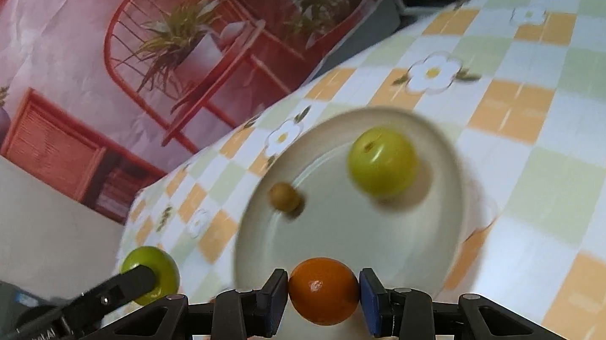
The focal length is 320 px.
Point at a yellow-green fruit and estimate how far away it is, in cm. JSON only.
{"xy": [383, 163], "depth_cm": 19.3}
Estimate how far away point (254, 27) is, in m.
0.80
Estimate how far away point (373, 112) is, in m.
0.24
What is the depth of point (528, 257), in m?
0.15
